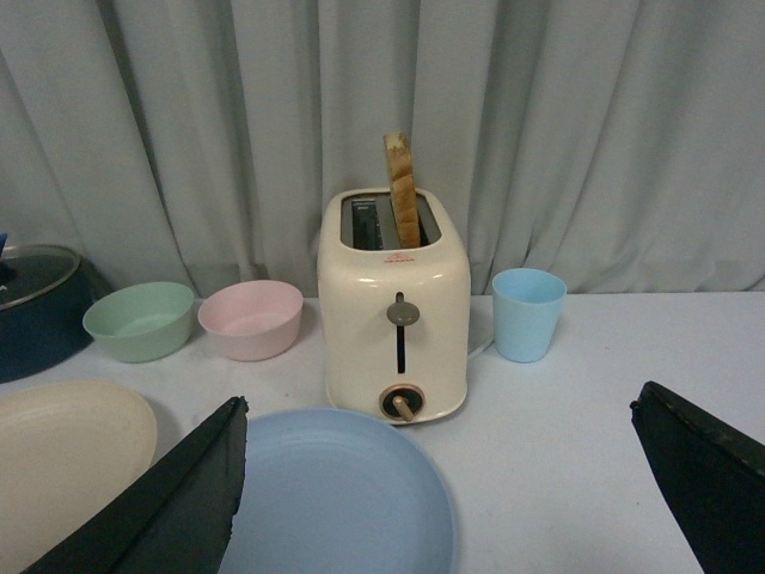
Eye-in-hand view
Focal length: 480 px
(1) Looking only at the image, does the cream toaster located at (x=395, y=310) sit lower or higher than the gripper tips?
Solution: Higher
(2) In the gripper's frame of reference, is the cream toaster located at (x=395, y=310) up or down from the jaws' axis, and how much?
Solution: Down: 12.1 cm
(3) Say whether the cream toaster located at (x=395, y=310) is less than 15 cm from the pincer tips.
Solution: No
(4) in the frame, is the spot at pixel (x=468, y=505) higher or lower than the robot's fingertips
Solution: Lower
